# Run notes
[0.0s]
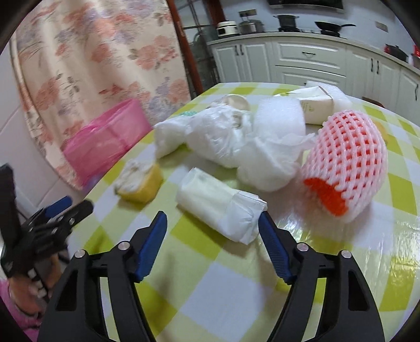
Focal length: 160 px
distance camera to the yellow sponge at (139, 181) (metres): 0.187
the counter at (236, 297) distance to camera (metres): 0.099
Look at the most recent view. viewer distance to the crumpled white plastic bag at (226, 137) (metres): 0.170
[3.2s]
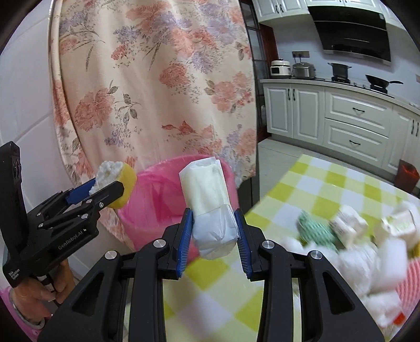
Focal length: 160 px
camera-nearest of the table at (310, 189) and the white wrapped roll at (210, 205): white wrapped roll
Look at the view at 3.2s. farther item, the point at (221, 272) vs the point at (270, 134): point at (270, 134)
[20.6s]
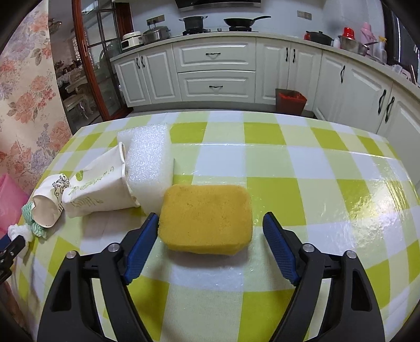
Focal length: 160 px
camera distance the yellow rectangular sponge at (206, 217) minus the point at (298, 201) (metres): -0.033
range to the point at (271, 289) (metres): 0.094
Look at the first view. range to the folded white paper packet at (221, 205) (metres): 0.135
